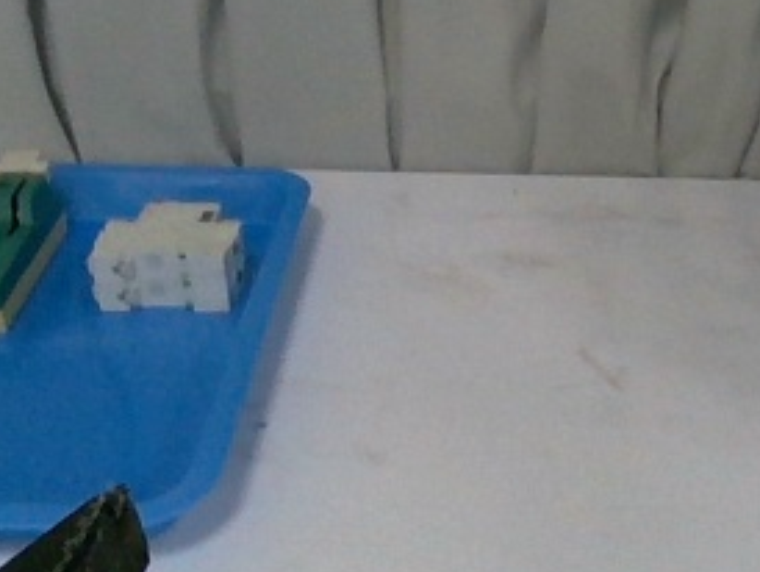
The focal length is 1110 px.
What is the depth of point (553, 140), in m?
0.735
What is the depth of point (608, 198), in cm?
74.1
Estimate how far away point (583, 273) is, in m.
0.656
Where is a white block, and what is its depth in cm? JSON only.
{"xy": [165, 259], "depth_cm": 58.9}
